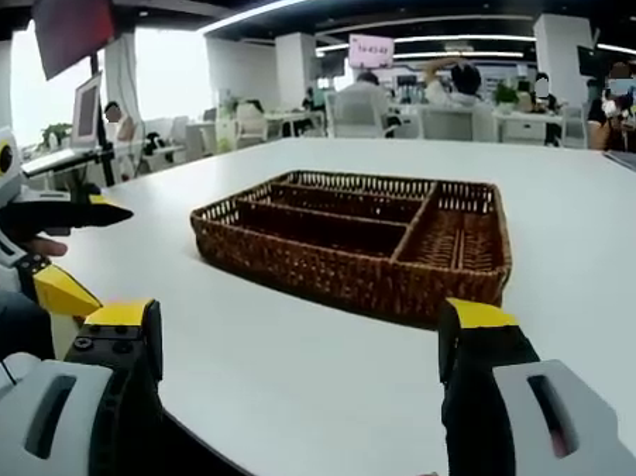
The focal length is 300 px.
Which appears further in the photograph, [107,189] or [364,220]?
[107,189]

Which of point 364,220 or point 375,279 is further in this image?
point 364,220

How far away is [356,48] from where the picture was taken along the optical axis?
2749 mm

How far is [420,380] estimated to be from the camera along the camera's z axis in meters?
0.19

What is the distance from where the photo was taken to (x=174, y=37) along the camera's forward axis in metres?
3.92

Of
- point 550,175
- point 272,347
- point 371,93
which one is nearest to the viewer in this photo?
point 272,347

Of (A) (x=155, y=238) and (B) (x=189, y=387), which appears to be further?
(A) (x=155, y=238)

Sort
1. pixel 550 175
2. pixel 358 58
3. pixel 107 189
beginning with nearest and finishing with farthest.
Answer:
pixel 550 175 < pixel 107 189 < pixel 358 58

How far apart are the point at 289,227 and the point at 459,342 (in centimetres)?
30.6

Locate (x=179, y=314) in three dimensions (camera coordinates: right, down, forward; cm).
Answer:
(-12.9, 7.9, 25.9)

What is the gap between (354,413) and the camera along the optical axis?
16.9 cm

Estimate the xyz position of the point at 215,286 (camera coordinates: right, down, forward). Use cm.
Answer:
(-11.0, 5.6, 31.0)

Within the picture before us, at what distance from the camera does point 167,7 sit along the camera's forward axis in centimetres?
304.4

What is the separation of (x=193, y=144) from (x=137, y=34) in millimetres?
2250

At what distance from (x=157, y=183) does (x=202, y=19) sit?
505.4cm

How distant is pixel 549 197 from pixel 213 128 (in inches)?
178.55

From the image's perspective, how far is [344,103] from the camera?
2272 millimetres

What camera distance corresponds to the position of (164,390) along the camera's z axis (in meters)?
0.17

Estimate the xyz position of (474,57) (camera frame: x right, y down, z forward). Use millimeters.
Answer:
(2878, -3002, 4034)

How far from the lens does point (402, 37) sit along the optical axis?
4.32 metres

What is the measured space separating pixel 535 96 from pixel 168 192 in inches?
139.70

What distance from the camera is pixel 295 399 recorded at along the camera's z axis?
0.18 m

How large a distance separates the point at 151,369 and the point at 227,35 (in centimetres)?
617.2
